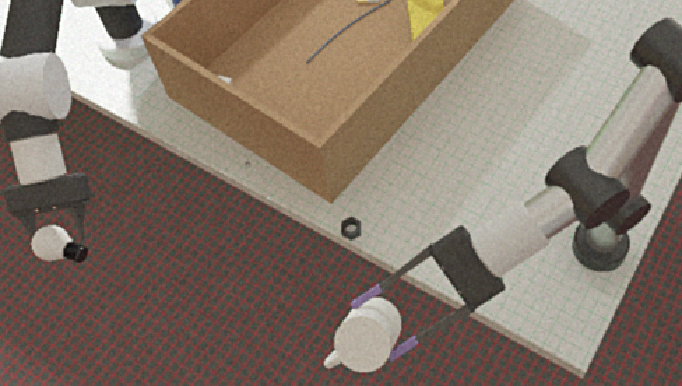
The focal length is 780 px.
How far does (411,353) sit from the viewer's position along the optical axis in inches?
72.67

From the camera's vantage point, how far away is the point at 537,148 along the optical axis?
1.351 m

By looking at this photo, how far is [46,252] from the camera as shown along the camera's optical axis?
3.848 feet

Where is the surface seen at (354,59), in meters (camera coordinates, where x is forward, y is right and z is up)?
(1.492, 0.026, 0.257)

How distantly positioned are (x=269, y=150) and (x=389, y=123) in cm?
21.2

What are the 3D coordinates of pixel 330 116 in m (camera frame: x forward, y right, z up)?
(1.427, -0.018, 0.139)

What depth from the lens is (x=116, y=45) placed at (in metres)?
1.523

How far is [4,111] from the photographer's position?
3.692 ft

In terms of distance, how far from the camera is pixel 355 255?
1.991 meters

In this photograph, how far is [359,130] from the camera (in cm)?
127.2

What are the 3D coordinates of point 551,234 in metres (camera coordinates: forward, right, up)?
(0.886, 0.242, -0.048)

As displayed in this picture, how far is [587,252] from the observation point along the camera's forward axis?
3.949ft

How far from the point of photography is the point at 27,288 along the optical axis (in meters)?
2.035
